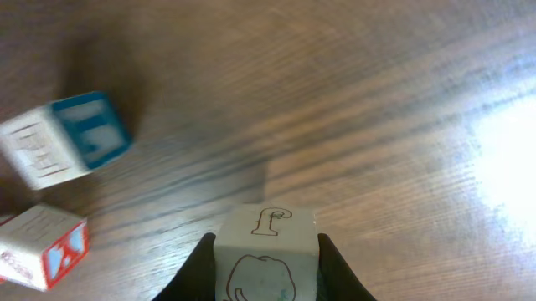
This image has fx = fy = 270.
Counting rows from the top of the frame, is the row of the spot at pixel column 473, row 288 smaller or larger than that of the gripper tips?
larger
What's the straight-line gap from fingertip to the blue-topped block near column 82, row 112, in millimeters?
94
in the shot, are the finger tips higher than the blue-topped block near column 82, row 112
no
